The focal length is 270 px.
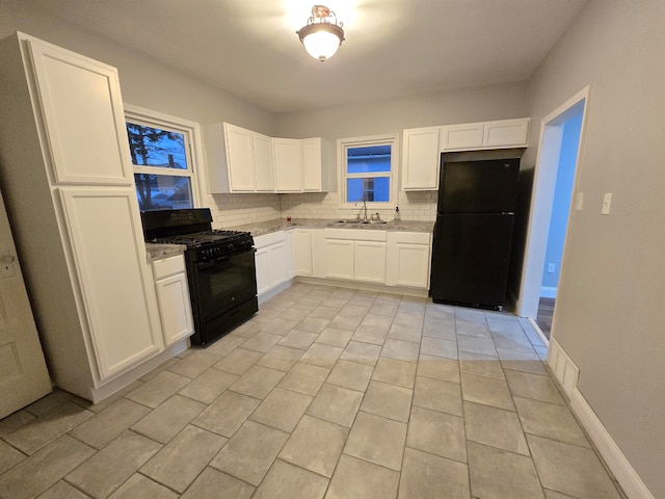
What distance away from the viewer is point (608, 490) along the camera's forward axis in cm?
121

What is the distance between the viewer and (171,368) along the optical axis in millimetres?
2145

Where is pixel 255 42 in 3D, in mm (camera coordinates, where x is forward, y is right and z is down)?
(2316, -655, -1753)

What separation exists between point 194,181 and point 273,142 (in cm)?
129

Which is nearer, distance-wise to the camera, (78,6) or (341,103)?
(78,6)

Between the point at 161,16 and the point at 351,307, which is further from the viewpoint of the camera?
the point at 351,307

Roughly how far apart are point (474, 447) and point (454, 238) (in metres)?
2.11

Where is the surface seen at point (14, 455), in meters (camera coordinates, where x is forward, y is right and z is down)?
(1.42, -1.66, 1.07)

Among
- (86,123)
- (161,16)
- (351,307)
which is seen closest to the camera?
(86,123)

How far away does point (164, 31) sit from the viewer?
2158mm

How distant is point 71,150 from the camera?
1528 mm

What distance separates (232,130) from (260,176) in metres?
0.67

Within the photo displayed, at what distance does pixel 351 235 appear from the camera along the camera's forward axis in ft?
12.1

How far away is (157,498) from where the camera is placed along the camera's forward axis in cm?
121

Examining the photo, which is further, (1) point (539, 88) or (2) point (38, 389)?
(1) point (539, 88)

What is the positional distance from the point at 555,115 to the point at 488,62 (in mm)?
946

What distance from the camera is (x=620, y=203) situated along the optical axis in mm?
1382

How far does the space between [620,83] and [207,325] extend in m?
3.21

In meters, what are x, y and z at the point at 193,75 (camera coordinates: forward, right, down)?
(2.94, -1.49, -1.87)

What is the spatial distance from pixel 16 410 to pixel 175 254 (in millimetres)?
1296

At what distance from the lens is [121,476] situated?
4.30 ft

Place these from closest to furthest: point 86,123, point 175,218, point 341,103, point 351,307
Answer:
point 86,123 < point 175,218 < point 351,307 < point 341,103

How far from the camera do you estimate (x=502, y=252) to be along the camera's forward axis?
2.95 metres
